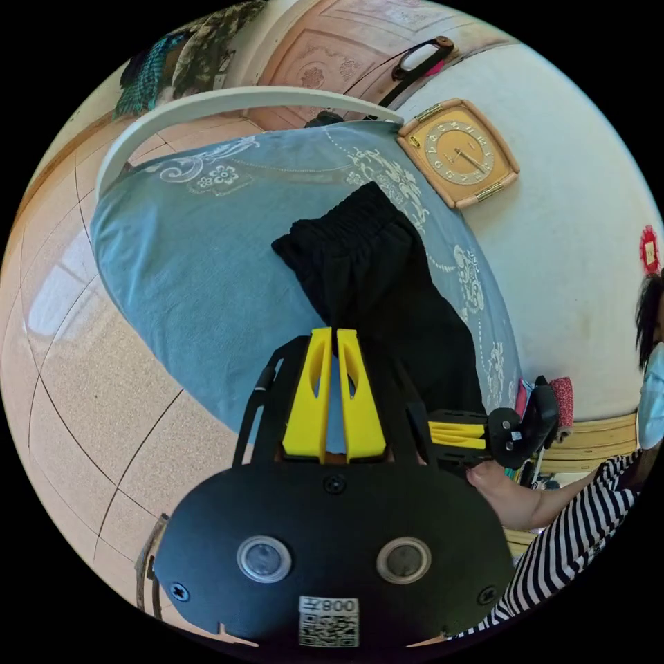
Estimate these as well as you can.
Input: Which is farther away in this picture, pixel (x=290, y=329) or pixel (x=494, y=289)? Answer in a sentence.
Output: Pixel (x=494, y=289) is the more distant one.
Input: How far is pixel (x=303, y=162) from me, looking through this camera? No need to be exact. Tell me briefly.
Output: Depth: 30 centimetres.
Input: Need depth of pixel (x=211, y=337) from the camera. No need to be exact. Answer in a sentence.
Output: Pixel (x=211, y=337) sits about 22 centimetres away.
